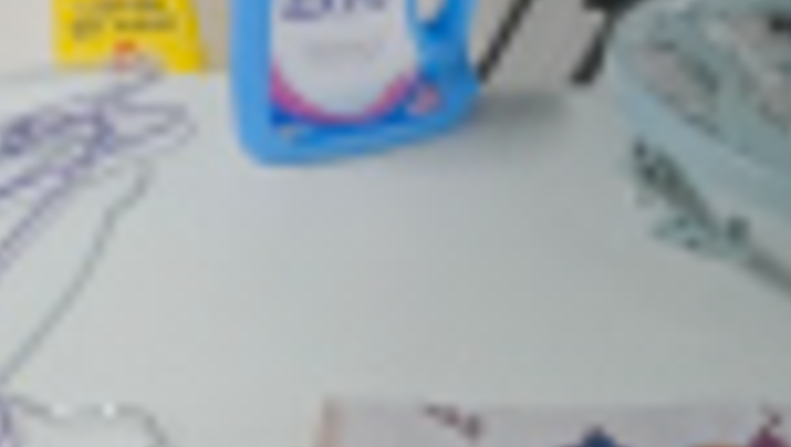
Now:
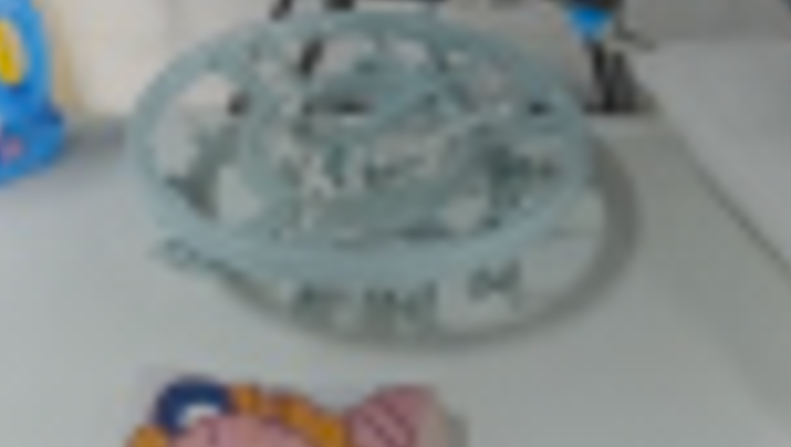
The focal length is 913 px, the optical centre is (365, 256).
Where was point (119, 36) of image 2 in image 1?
hidden
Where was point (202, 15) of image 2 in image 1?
hidden
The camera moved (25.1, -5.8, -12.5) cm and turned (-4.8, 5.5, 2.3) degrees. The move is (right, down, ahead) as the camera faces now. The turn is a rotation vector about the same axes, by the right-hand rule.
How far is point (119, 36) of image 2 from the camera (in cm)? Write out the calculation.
In image 1: hidden, so can't triangulate
Depth by eye ≈ 189.3 cm
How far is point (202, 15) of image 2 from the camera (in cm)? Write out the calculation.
In image 1: hidden, so can't triangulate
Depth by eye ≈ 187.1 cm
